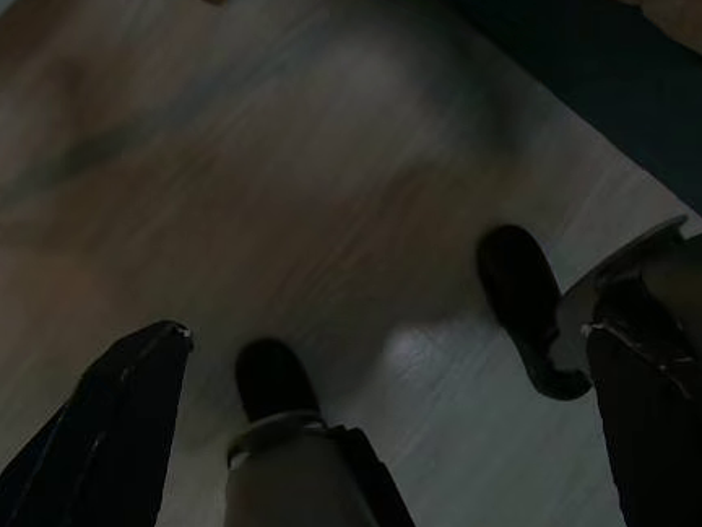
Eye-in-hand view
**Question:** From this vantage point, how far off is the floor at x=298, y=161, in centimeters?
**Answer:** 65.3 centimeters

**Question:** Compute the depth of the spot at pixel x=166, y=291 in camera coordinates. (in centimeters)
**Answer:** 64.5 centimeters

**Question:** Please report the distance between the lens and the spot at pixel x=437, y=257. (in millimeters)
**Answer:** 678 millimeters

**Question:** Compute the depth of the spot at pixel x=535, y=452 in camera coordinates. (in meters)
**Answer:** 0.704 meters

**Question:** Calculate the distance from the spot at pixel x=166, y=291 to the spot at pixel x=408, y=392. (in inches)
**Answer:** 10.5 inches

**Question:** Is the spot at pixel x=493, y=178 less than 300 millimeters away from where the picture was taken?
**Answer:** No

